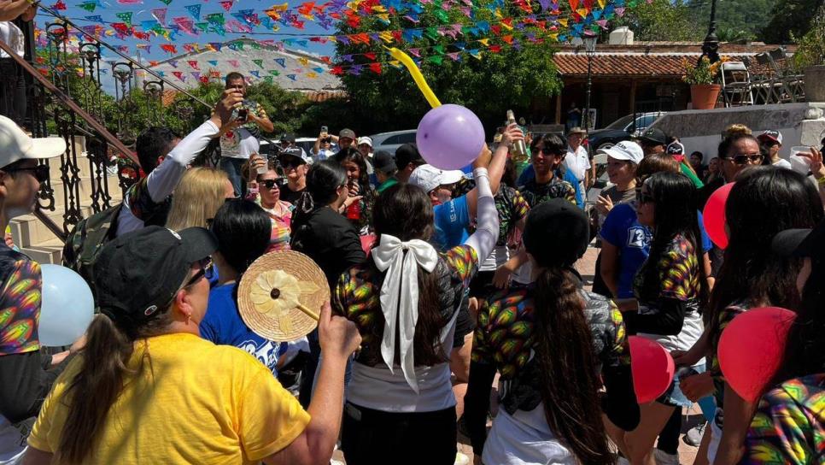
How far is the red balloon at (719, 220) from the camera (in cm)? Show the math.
Opposite edges: (728, 182), (721, 249)
True span ≈ 34.4 cm
Apparent span = √((728 − 721)² + (249 − 182)²) = 67 px
Focal length ≈ 650 px
Distance from the camera = focal length × true span / apparent span = 650 × 34.4 / 67 = 333.7 cm
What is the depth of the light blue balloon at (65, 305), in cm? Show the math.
Opposite edges: (62, 265), (62, 346)
True span ≈ 33.3 cm
Apparent span = 346 − 265 = 81 px
Distance from the camera = focal length × true span / apparent span = 650 × 33.3 / 81 = 267.2 cm
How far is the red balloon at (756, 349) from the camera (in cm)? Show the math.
Opposite edges: (774, 306), (745, 401)
True span ≈ 27.2 cm
Apparent span = √((774 − 745)² + (401 − 306)²) = 99 px
Distance from the camera = focal length × true span / apparent span = 650 × 27.2 / 99 = 178.6 cm
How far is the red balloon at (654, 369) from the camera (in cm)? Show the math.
Opposite edges: (639, 336), (645, 403)
True span ≈ 29.4 cm
Apparent span = √((645 − 639)² + (403 − 336)²) = 67 px
Distance from the camera = focal length × true span / apparent span = 650 × 29.4 / 67 = 285.2 cm
